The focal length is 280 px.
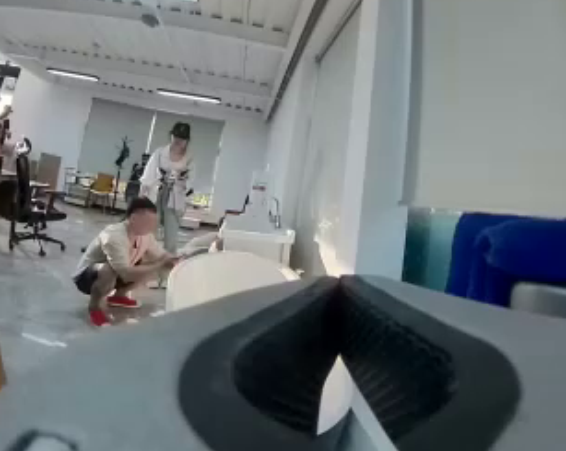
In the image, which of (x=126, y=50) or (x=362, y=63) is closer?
(x=362, y=63)

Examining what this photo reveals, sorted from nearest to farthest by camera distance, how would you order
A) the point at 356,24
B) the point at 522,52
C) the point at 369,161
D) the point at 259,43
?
1. the point at 522,52
2. the point at 369,161
3. the point at 356,24
4. the point at 259,43

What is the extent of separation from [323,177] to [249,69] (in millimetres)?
2831

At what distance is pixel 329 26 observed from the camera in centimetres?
205.9

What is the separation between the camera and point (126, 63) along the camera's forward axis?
13.410ft

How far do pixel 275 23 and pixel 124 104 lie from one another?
3471 mm

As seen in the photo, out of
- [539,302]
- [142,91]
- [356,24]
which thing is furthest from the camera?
[142,91]

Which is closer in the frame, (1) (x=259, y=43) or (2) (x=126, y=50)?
(1) (x=259, y=43)

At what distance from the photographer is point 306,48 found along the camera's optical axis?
255.7 cm

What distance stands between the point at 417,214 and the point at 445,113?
629 mm

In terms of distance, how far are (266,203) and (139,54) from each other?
3.155 metres

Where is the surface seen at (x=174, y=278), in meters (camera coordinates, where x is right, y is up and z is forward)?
(-0.548, -0.282, 1.452)

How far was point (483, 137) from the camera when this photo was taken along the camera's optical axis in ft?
1.988

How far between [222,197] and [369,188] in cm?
412.5

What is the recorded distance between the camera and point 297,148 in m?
2.674

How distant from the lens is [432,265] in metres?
1.227

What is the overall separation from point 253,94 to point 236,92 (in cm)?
28.2

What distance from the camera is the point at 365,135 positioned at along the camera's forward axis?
96.6 cm

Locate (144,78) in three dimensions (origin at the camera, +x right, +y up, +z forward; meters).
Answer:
(-2.472, 2.345, 4.189)

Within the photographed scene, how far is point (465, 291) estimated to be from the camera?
128 millimetres

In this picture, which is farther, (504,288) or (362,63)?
(362,63)

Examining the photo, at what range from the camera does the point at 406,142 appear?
96.6 cm

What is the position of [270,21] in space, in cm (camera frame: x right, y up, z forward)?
(-22.7, 216.0, 247.9)
